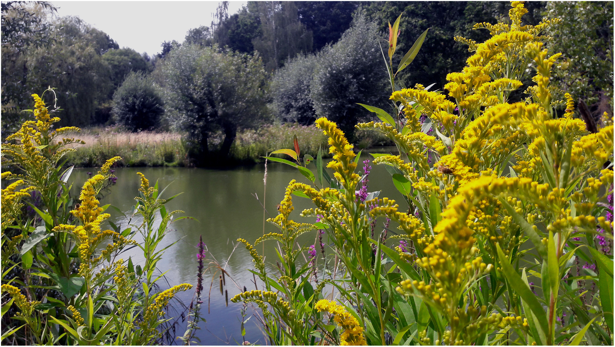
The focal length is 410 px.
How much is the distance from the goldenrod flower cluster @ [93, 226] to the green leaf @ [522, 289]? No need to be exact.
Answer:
Looks like 66 centimetres.
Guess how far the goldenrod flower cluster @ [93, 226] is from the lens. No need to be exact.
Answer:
Looks like 70 centimetres.
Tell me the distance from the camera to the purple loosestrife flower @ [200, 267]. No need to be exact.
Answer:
Estimated at 95 centimetres.
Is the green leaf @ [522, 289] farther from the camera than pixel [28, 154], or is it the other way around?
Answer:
Looks like pixel [28, 154].
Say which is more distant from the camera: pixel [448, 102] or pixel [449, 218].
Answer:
I think pixel [448, 102].
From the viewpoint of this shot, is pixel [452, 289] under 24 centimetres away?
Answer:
no
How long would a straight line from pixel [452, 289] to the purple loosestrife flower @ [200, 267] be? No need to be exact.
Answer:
My estimate is 61 centimetres.
